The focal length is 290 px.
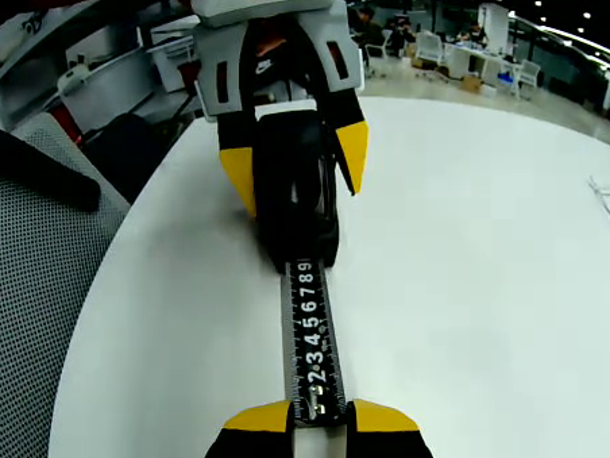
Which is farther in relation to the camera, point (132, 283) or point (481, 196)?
point (481, 196)

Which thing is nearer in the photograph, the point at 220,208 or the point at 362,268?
the point at 362,268

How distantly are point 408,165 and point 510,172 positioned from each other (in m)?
0.129

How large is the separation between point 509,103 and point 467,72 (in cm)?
79.9

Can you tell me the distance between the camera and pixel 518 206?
21.4 cm

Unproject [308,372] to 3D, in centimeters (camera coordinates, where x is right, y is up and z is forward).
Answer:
(0.1, -6.7, 12.3)

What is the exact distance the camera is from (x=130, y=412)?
0.115 m

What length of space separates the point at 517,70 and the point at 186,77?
458.2 cm

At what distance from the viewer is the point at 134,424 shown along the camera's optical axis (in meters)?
0.110

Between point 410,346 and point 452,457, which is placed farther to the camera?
point 410,346

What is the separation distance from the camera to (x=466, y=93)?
10.000 feet

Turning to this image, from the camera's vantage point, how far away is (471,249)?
0.597 ft

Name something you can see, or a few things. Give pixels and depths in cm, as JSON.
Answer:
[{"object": "case", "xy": [297, 201], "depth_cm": 16.4}, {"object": "blade", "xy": [308, 341], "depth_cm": 13.5}]

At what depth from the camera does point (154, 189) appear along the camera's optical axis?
29.5 centimetres

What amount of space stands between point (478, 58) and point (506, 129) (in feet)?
13.783

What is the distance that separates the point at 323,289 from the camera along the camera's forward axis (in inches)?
6.31

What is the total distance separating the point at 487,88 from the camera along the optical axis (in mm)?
3084

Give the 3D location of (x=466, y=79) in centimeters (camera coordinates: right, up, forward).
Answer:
(222.2, 221.3, 319.6)
